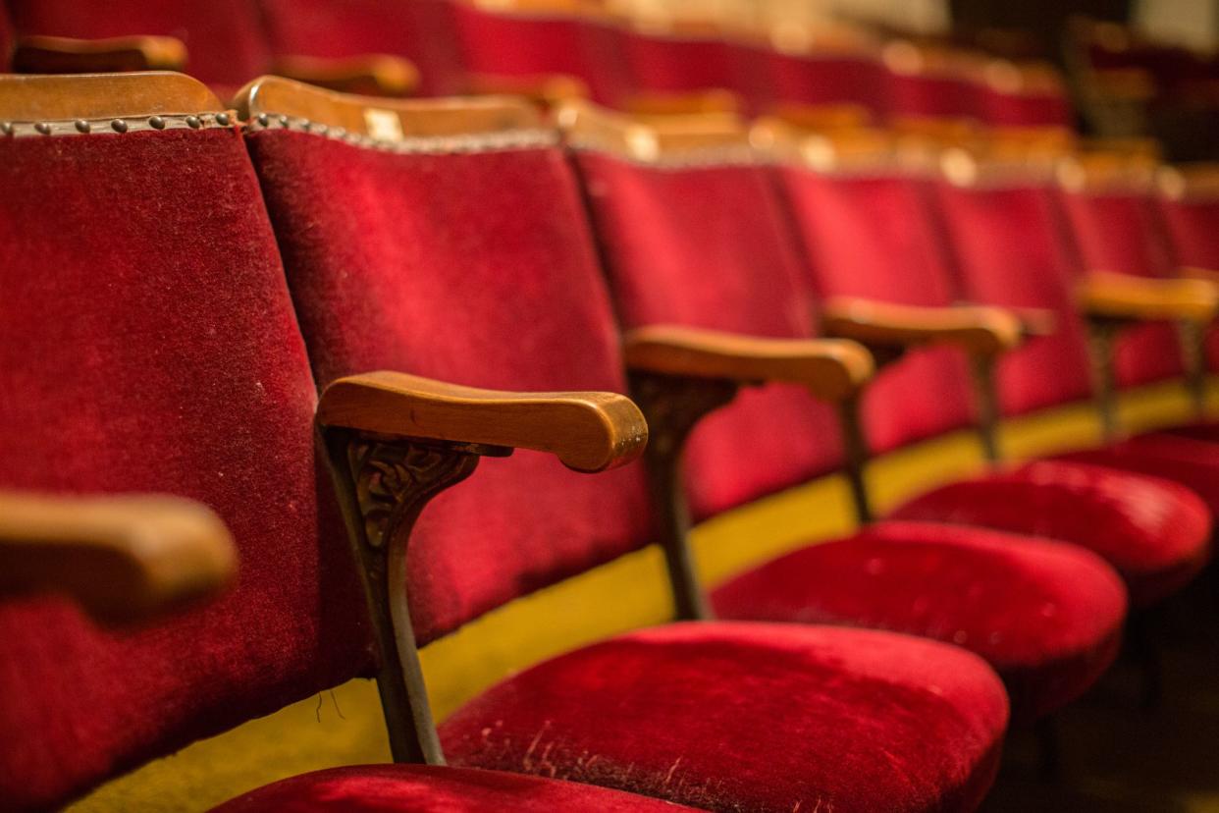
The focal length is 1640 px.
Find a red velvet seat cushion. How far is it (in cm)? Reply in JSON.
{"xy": [955, 599], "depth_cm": 153.9}
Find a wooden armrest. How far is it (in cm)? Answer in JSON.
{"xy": [490, 417], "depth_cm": 116.1}
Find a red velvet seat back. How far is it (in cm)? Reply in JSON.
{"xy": [467, 324], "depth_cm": 140.5}
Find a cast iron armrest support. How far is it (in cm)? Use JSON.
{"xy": [422, 463], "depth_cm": 122.5}
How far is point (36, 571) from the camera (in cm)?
86.1
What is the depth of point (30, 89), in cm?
111.8
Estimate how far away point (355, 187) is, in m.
1.320
